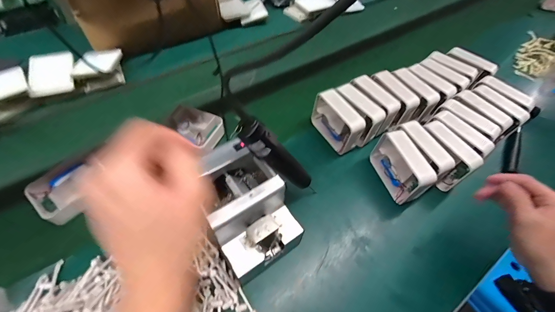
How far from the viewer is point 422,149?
50.4 cm

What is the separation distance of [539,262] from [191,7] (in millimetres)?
982

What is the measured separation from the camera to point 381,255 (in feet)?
1.56

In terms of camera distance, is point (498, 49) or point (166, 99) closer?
point (166, 99)

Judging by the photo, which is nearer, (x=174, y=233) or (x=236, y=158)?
(x=174, y=233)

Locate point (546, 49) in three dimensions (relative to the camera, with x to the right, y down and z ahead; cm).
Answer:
(90.3, -35.7, 86.1)

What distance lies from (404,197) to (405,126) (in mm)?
145

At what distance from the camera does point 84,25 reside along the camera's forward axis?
0.68 meters

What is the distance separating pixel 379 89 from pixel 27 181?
0.78m

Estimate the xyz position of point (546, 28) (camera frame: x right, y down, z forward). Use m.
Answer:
(1.118, -0.530, 1.067)

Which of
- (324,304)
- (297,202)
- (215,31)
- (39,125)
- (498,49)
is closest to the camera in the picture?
(324,304)

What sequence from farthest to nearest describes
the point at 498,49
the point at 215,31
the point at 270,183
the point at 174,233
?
1. the point at 498,49
2. the point at 215,31
3. the point at 270,183
4. the point at 174,233

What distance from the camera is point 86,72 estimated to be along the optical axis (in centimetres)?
67.3

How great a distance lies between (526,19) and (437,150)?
3.353 feet

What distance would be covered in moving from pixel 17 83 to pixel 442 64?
41.63 inches

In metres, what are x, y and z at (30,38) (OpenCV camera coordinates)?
(-0.828, -0.394, 0.863)

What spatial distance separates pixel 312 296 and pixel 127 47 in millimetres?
799

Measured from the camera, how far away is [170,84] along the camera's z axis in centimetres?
66.7

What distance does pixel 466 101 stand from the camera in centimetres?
57.5

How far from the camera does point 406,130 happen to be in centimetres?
52.1

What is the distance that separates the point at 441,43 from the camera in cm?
117.1

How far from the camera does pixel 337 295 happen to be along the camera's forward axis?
44.8 cm
